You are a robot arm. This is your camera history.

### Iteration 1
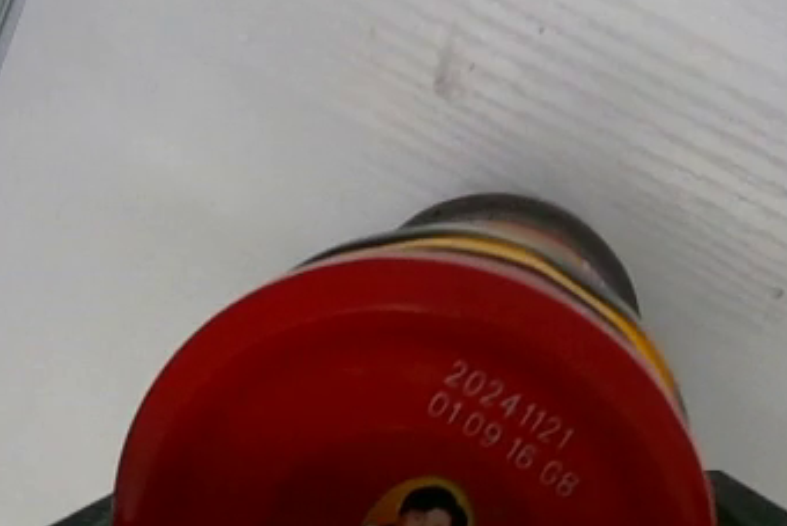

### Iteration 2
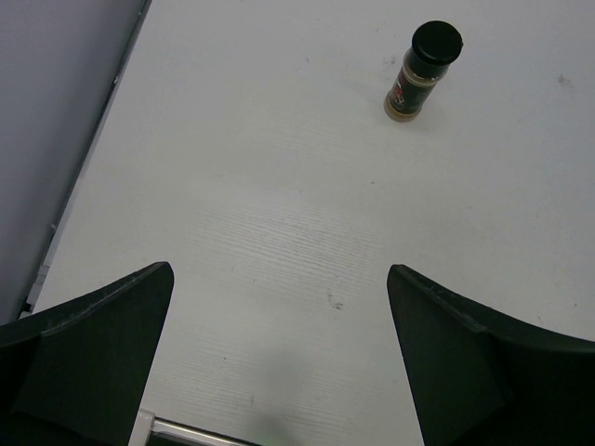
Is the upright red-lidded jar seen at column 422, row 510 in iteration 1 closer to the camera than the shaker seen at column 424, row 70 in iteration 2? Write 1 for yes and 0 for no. 1
